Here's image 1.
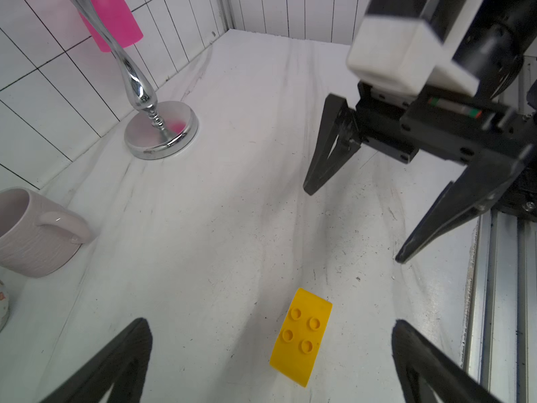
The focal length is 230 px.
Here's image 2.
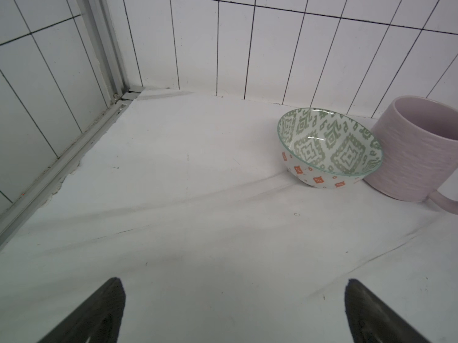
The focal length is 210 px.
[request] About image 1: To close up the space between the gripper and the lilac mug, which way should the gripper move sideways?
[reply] left
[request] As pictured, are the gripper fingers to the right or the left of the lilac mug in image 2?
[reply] left
